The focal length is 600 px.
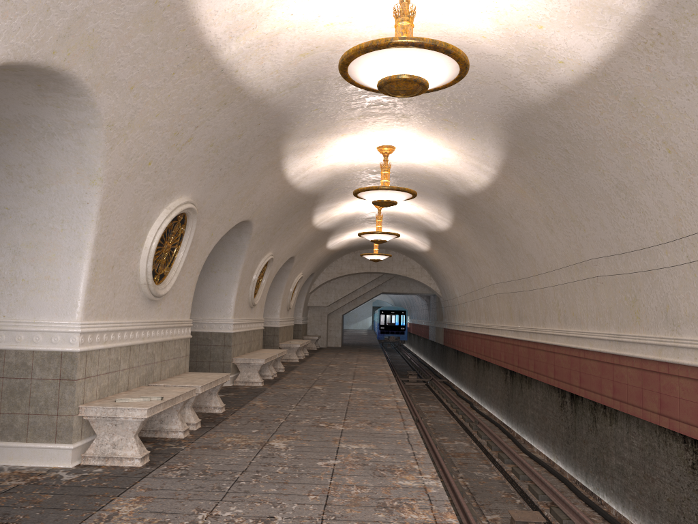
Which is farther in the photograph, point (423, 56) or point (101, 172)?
point (101, 172)

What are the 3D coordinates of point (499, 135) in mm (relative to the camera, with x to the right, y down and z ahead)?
(1906, -1604, 7667)

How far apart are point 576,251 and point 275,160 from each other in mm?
4351

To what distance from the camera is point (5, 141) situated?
15.6 feet

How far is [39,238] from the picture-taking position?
5.24 metres

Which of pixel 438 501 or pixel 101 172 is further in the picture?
pixel 101 172

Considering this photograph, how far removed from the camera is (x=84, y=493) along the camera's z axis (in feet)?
14.5

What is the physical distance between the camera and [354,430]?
7125 millimetres

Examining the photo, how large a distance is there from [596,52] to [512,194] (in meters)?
4.43

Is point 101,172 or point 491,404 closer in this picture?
point 101,172

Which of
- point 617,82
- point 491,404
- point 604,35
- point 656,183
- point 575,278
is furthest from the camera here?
point 491,404

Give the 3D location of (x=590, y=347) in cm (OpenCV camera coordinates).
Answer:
(332, 118, 831)

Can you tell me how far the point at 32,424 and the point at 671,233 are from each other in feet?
19.9

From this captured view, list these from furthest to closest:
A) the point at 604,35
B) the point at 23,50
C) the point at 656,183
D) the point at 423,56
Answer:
the point at 656,183 → the point at 604,35 → the point at 423,56 → the point at 23,50

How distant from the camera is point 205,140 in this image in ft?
20.7

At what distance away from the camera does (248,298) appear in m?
12.4

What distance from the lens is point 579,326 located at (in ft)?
28.8

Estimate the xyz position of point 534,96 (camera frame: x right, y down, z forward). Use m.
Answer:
(1.91, -1.70, 6.23)

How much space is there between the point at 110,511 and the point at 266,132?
4635 millimetres

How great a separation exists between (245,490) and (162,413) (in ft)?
7.40

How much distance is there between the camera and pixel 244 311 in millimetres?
12193

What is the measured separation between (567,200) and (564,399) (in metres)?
3.65

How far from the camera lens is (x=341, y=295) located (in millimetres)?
24649
